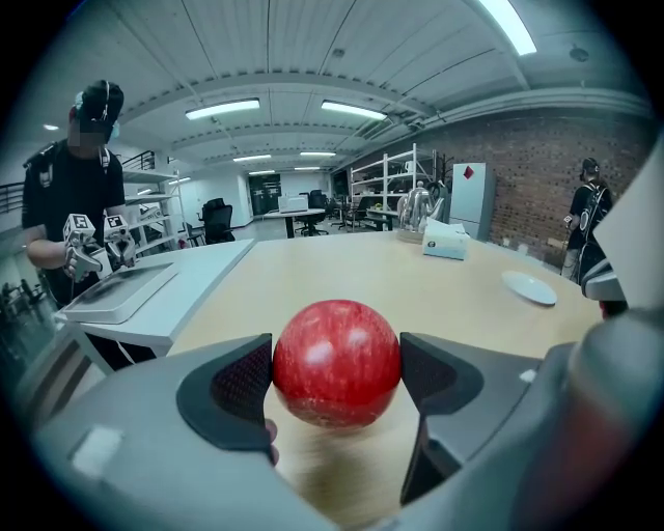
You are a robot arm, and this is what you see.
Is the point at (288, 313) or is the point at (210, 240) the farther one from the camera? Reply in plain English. Of the point at (288, 313) and the point at (210, 240), the one with the larger depth is the point at (210, 240).
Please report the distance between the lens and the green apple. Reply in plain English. I can't see the green apple here.
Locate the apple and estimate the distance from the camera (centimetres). (337, 364), 6.1 cm
